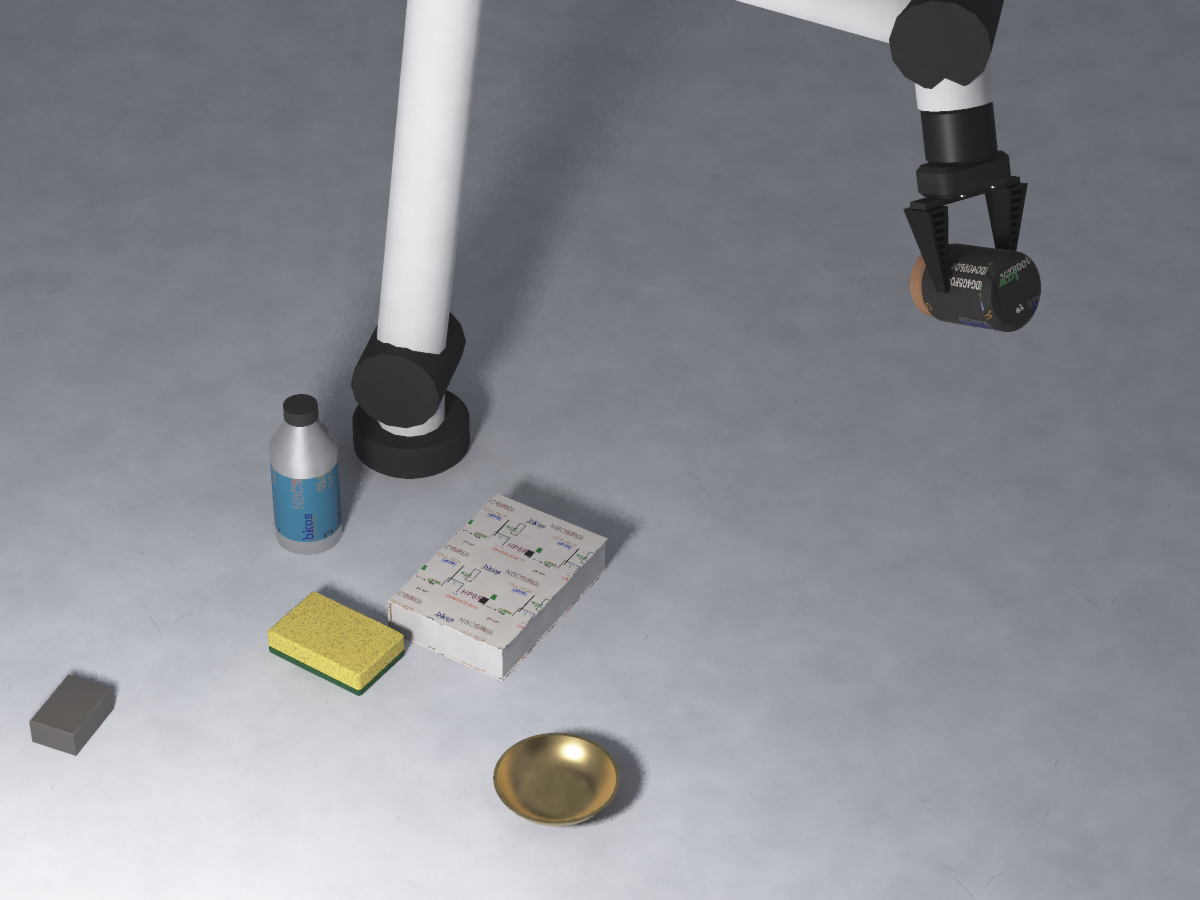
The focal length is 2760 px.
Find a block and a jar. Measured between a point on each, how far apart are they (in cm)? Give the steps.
Block: at (71, 715), depth ~ 225.6 cm
Jar: at (980, 288), depth ~ 226.7 cm
Offset across the image ~ 82.3 cm
Depth offset = 226.7 - 225.6 = 1.1 cm
Distance = sqrt(offset across the image**2 + depth offset**2) = sqrt(82.3**2 + 1.1**2) = 82.3 cm
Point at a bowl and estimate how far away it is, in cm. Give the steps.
Position in the image: (556, 779)
Edges: (493, 779), (619, 779)
Size in the image = 619 - 493 = 126 px
Physical size ~ 10.1 cm
Distance = focal length * physical size / size in the image = 2760 * 10.1 / 126 = 221.2 cm
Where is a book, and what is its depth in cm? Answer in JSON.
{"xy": [498, 586], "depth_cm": 237.2}
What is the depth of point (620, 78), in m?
3.099
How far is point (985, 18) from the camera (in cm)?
221.6
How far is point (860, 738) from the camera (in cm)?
228.4
